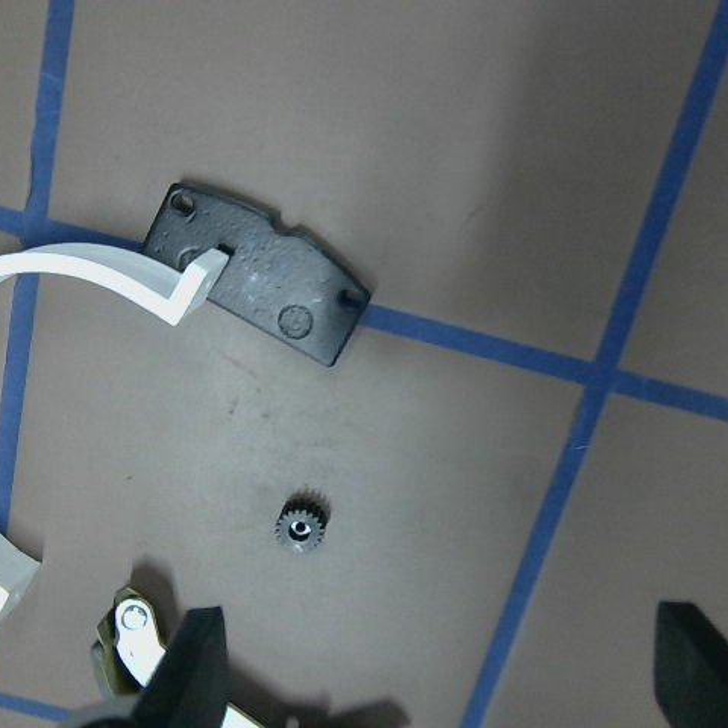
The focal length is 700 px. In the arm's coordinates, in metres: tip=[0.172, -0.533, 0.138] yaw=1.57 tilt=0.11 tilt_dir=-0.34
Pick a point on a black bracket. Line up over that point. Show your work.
Black bracket: pixel (281, 281)
Where the gripper would land: (425, 425)
Offset right in the picture ~ -0.057 m
Offset up in the picture ~ 0.064 m
Picture right, in the arm's axes = (cos(yaw), sin(yaw)) = (cos(1.57), sin(1.57)) = (0.001, 1.000)
Picture up, in the arm's axes = (-sin(yaw), cos(yaw)) = (-1.000, 0.001)
Move = offset right * picture right + offset up * picture up = -0.057 * (0.001, 1.000) + 0.064 * (-1.000, 0.001) = (-0.064, -0.057) m
Goal = tip + move = (0.172, -0.533) + (-0.064, -0.057) = (0.108, -0.590) m
Length of the move = sqrt((-0.064)**2 + (-0.057)**2) = 0.086 m
Lined up before the move (within 0.02 m)? 0.086 >= 0.02, so no
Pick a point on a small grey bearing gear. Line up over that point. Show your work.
Small grey bearing gear: pixel (302, 524)
Where the gripper would land: (425, 425)
Offset right in the picture ~ -0.055 m
Offset up in the picture ~ -0.045 m
Picture right, in the arm's axes = (cos(yaw), sin(yaw)) = (cos(1.57), sin(1.57)) = (0.001, 1.000)
Picture up, in the arm's axes = (-sin(yaw), cos(yaw)) = (-1.000, 0.001)
Move = offset right * picture right + offset up * picture up = -0.055 * (0.001, 1.000) + (-0.045) * (-1.000, 0.001) = (0.045, -0.055) m
Goal = tip + move = (0.172, -0.533) + (0.045, -0.055) = (0.217, -0.588) m
Length of the move = sqrt(0.045**2 + (-0.055)**2) = 0.071 m
Lined up before the move (within 0.02 m)? 0.071 >= 0.02, so no
